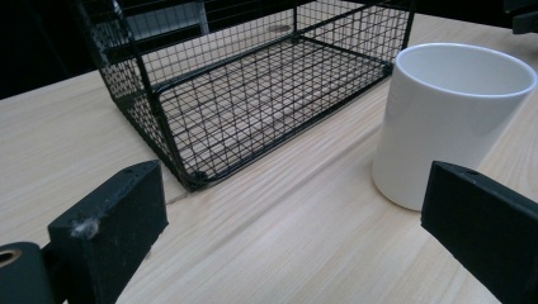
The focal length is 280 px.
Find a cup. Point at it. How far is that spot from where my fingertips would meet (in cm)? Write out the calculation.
Where the fingertips would meet: at (292, 170), depth ≈ 11.4 cm
Cup: at (449, 120), depth ≈ 14.8 cm
Forward = object depth - fingertip depth = 14.8 - 11.4 = 3.4 cm
Right of the fingertips ≈ 8.8 cm
Down from the fingertips ≈ -2.4 cm
Straight-line distance = sqrt(forward^2 + right^2 + down^2) = sqrt(3.4^2 + 8.8^2 + (-2.4)^2) = 9.7 cm
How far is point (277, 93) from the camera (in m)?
0.343
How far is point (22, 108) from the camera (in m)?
0.356
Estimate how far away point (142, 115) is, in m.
0.238
